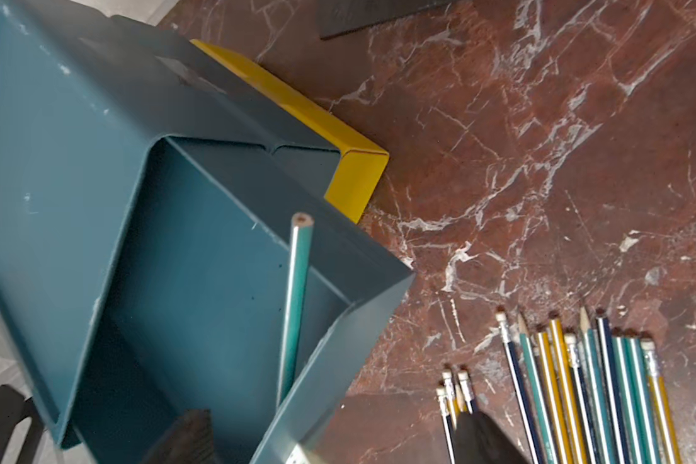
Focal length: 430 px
The teal pencil near x=294, y=307: still ahead of the fingertips after they advance 20 mm in the direction they face? (Y/N) Y
The teal pencil near x=294, y=307 sideways from the fingers: how far? Left: 14 mm
